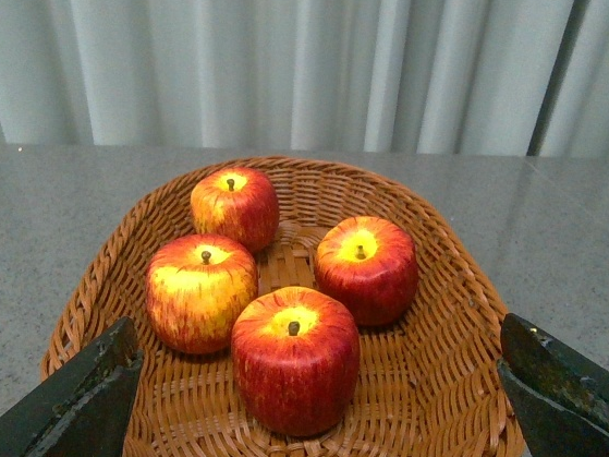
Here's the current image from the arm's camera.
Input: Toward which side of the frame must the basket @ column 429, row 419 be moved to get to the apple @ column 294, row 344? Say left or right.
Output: left
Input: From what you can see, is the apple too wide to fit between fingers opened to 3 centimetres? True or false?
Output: true
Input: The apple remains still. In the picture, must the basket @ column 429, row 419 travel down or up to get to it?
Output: up
